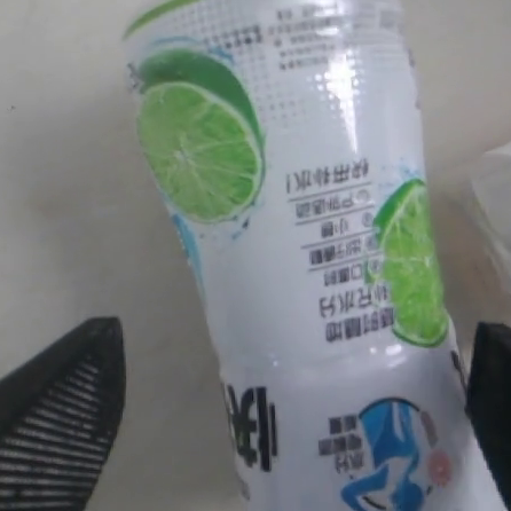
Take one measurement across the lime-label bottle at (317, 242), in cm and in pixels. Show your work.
Real size ≈ 5.4 cm
Opposite edges: (190, 262), (429, 225)
Apparent size = √((429 - 190)² + (262 - 225)²) = 242 px
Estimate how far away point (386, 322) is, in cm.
11.4
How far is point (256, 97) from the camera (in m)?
0.106
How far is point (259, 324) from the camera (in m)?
0.116
